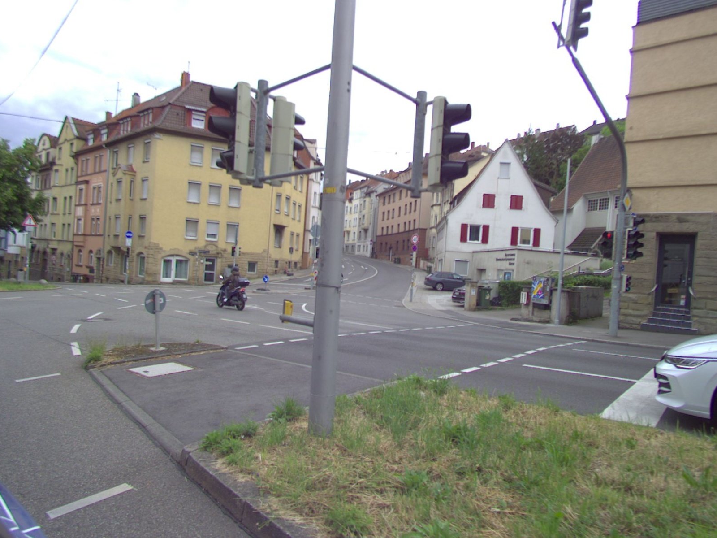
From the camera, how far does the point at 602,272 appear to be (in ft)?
102

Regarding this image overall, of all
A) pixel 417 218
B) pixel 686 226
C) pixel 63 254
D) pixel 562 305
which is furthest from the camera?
pixel 417 218

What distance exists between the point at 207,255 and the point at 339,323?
30.3 metres

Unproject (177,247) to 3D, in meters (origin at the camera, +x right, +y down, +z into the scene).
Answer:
(-15.79, -1.83, 38.69)

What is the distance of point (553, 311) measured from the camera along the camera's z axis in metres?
17.0

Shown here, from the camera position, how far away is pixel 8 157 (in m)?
30.1

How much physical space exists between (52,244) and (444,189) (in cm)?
4947

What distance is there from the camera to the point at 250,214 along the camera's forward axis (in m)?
41.1

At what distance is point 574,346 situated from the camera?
9.69m

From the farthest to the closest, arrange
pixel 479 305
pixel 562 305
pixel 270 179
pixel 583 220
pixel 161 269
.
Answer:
pixel 583 220
pixel 270 179
pixel 161 269
pixel 479 305
pixel 562 305

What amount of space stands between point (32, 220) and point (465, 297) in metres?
27.3

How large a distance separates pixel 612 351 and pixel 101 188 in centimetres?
4866

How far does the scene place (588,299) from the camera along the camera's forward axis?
60.5ft

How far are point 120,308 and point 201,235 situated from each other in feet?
87.1

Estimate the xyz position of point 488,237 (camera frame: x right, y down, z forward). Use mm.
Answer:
(11368, -2713, 39457)

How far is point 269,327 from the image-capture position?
35.2 feet

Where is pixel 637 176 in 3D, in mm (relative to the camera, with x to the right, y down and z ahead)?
(9291, -2987, 15073)

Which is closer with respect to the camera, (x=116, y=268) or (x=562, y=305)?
(x=562, y=305)

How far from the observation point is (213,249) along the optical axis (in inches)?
1572

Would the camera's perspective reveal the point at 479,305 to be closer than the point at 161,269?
Yes

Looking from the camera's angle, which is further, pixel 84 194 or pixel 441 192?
pixel 441 192

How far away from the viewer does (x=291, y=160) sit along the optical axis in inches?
162

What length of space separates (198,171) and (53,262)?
28.9 m
